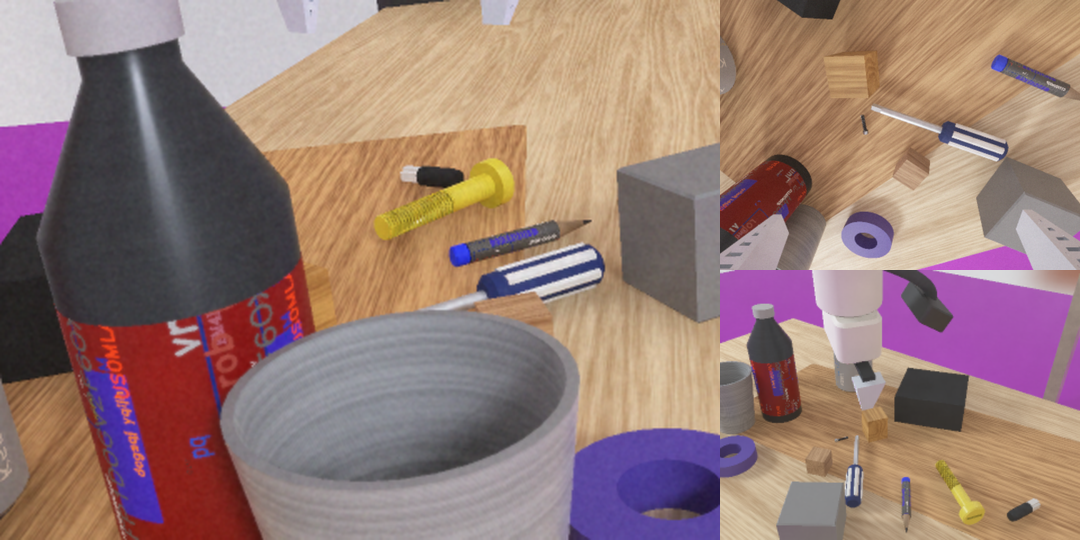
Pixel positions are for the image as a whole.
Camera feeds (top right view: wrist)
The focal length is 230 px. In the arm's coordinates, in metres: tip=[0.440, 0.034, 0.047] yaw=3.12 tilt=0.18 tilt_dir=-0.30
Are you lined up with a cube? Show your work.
Cube: at (911, 169)
Spot straight below the gripper: (921, 121)
Offset right in the picture ~ -0.007 m
Offset up in the picture ~ -0.046 m
Picture right, in the arm's axes = (cos(yaw), sin(yaw)) = (cos(3.12), sin(3.12)) = (-1.000, 0.022)
Picture up, in the arm's axes = (-sin(yaw), cos(yaw)) = (-0.022, -1.000)
Move = offset right * picture right + offset up * picture up = -0.007 * (-1.000, 0.022) + (-0.046) * (-0.022, -1.000) = (0.008, 0.046) m
New position = tip + move = (0.440, 0.034) + (0.008, 0.046) = (0.448, 0.080) m
Length of the move = sqrt(0.008**2 + 0.046**2) = 0.047 m
Lined up (within 0.02 m)? 0.047 >= 0.02, so no
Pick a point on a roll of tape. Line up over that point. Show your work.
Roll of tape: at (864, 242)
Spot straight below the gripper: (921, 121)
Offset right in the picture ~ -0.076 m
Offset up in the picture ~ -0.187 m
Picture right, in the arm's axes = (cos(yaw), sin(yaw)) = (cos(3.12), sin(3.12)) = (-1.000, 0.022)
Picture up, in the arm's axes = (-sin(yaw), cos(yaw)) = (-0.022, -1.000)
Move = offset right * picture right + offset up * picture up = -0.076 * (-1.000, 0.022) + (-0.187) * (-0.022, -1.000) = (0.080, 0.185) m
New position = tip + move = (0.440, 0.034) + (0.080, 0.185) = (0.520, 0.219) m
Length of the move = sqrt(0.080**2 + 0.185**2) = 0.202 m
Lined up to begin with (within 0.02 m)? 0.202 >= 0.02, so no
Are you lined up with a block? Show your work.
Block: at (852, 74)
Spot straight below the gripper: (921, 121)
Offset right in the picture ~ -0.053 m
Offset up in the picture ~ 0.048 m
Picture right, in the arm's axes = (cos(yaw), sin(yaw)) = (cos(3.12), sin(3.12)) = (-1.000, 0.022)
Picture up, in the arm's axes = (-sin(yaw), cos(yaw)) = (-0.022, -1.000)
Move = offset right * picture right + offset up * picture up = -0.053 * (-1.000, 0.022) + 0.048 * (-0.022, -1.000) = (0.052, -0.049) m
New position = tip + move = (0.440, 0.034) + (0.052, -0.049) = (0.492, -0.015) m
Length of the move = sqrt(0.052**2 + (-0.049)**2) = 0.071 m
Lined up (within 0.02 m)? 0.071 >= 0.02, so no
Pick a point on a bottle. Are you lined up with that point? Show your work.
Bottle: at (745, 208)
Spot straight below the gripper: (921, 121)
Offset right in the picture ~ -0.154 m
Offset up in the picture ~ -0.062 m
Picture right, in the arm's axes = (cos(yaw), sin(yaw)) = (cos(3.12), sin(3.12)) = (-1.000, 0.022)
Picture up, in the arm's axes = (-sin(yaw), cos(yaw)) = (-0.022, -1.000)
Move = offset right * picture right + offset up * picture up = -0.154 * (-1.000, 0.022) + (-0.062) * (-0.022, -1.000) = (0.155, 0.059) m
New position = tip + move = (0.440, 0.034) + (0.155, 0.059) = (0.595, 0.093) m
Length of the move = sqrt(0.155**2 + 0.059**2) = 0.166 m
Lined up (within 0.02 m)? 0.166 >= 0.02, so no
